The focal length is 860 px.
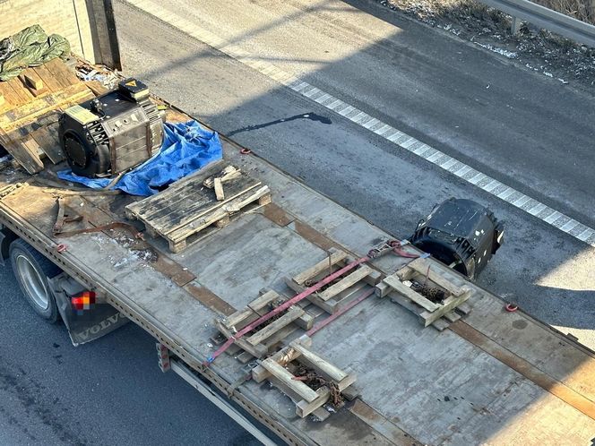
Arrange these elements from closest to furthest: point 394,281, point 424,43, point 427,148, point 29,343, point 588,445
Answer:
point 588,445, point 394,281, point 29,343, point 427,148, point 424,43

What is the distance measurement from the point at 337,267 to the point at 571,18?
8.25 m

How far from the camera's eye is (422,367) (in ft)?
25.6

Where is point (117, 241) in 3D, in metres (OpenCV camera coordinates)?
(-1.94, 0.20, 9.27)

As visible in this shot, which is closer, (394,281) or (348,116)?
(394,281)

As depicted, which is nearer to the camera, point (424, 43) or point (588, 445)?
point (588, 445)

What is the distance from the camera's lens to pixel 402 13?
16875 mm

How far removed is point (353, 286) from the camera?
865cm

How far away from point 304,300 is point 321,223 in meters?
1.28

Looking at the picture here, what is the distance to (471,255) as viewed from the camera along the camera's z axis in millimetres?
9523

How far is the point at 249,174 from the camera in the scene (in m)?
10.2

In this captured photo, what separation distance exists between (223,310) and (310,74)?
749 centimetres

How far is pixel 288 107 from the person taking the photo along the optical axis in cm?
1425

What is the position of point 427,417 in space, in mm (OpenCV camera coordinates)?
(1118, 1671, 7359)

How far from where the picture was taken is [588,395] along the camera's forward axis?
24.8ft

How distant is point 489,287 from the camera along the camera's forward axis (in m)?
11.0

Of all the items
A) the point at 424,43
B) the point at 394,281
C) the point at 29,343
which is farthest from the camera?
the point at 424,43

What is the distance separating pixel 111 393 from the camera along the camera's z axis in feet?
31.4

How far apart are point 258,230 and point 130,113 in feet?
6.91

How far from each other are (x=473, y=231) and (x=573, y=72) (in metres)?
7.01

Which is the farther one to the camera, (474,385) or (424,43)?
(424,43)

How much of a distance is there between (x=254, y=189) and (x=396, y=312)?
2304 millimetres

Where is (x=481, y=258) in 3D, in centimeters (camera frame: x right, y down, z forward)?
(211, 41, 983)
